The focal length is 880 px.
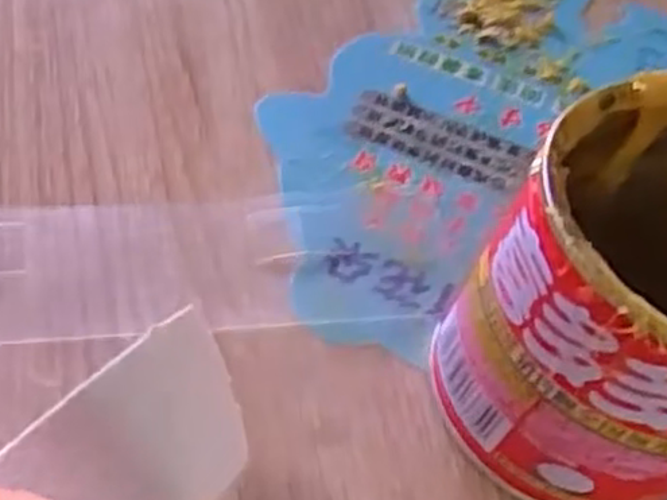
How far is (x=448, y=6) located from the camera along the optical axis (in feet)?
0.95

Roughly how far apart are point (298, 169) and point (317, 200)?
11 mm

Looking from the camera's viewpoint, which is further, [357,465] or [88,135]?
[88,135]

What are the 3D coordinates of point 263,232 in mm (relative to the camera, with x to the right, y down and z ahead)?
(-19, -4, 224)

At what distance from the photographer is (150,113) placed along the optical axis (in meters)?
0.24

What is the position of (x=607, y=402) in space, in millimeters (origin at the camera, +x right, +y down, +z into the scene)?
(45, 26, 162)

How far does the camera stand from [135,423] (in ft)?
0.58

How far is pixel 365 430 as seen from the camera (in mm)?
202

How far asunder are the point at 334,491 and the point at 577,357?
0.202 ft

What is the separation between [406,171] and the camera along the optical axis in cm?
24.8

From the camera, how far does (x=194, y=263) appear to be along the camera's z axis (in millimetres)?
215

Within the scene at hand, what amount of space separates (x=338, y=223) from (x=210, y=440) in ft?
0.24

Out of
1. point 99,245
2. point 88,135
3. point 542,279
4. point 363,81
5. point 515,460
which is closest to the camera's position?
point 542,279

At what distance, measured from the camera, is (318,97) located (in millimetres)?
257

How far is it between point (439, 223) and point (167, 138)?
76mm

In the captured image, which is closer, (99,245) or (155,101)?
(99,245)

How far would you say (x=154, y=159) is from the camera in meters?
0.23

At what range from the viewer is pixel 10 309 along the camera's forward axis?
19.4 centimetres

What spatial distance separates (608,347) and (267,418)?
0.250ft

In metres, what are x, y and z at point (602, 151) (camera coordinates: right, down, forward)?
(0.054, -0.021, 0.197)

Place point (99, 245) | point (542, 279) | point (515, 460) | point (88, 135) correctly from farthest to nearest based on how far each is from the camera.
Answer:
point (88, 135) > point (99, 245) > point (515, 460) > point (542, 279)

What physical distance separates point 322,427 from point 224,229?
5.6cm

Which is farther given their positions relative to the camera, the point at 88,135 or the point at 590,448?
the point at 88,135
